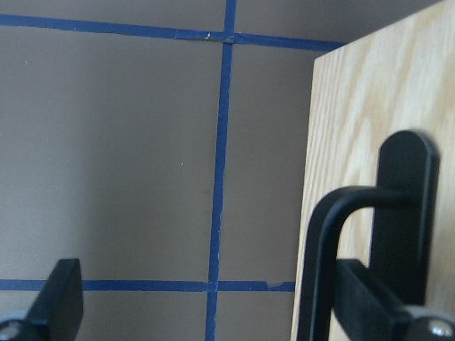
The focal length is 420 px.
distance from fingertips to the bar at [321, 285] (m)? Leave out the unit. 0.041
